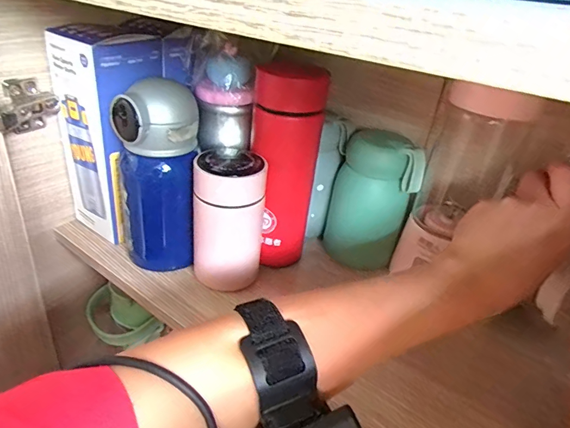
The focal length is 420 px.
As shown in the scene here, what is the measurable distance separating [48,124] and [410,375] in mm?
405

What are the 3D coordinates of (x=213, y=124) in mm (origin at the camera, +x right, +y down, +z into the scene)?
(-69, -85, 399)

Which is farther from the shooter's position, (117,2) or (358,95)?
(358,95)

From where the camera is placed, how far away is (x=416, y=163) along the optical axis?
39.0 centimetres

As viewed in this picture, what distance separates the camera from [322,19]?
0.420ft

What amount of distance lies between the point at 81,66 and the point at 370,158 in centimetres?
27.4

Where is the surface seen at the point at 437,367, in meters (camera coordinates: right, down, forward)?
(0.129, 0.130, 0.369)

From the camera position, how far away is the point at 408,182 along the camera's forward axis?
1.302 feet

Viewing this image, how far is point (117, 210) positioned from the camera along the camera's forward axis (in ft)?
1.374

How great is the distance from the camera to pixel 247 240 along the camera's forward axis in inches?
14.68

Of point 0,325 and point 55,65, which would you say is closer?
point 55,65

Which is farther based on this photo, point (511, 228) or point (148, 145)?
point (148, 145)

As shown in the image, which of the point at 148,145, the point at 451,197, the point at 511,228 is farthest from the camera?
the point at 451,197

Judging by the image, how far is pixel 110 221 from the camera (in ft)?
1.404

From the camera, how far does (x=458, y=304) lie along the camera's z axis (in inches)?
11.06

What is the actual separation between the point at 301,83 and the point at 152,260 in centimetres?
22.1

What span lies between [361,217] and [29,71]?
0.341 metres

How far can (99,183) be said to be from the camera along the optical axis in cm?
41.1

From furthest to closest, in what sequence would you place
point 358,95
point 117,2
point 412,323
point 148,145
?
point 358,95 > point 148,145 > point 412,323 > point 117,2

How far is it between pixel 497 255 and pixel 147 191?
0.288m

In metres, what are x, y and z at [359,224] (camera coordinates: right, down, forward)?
(0.074, 0.011, 0.426)

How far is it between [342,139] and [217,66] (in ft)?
0.488

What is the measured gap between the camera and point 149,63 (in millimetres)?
382
